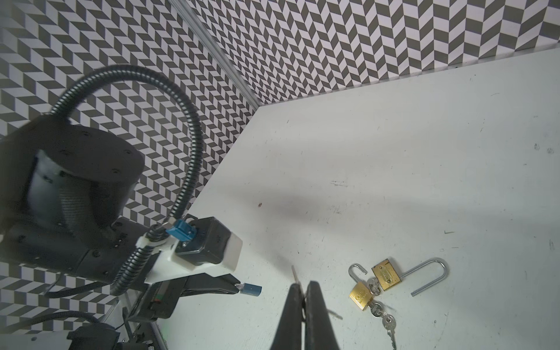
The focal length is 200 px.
Query: Camera distance of point 205,249? No need to be exact.
Result: 15 centimetres
Query: Pick the farther one: point 408,261 or point 92,192.
Result: point 408,261
Query: Please estimate how far point 92,192 lies from point 291,78. No need to be exact.
Result: 64 centimetres
Query: Is point 230,35 nearer to the camera than point 402,199, or the other way round?
Result: point 402,199
Query: What's the distance to point 133,61 from the camera position? No need to be exact.
Result: 57 centimetres
Query: what is distance between point 408,261 and point 230,35
No need to be exact.
Result: 77 centimetres
Query: From point 205,249, how far is point 402,199? No need to be exact.
Result: 28 centimetres
Query: Tell me the distance from the viewpoint to point 291,78. No need to be exact.
Result: 66 centimetres
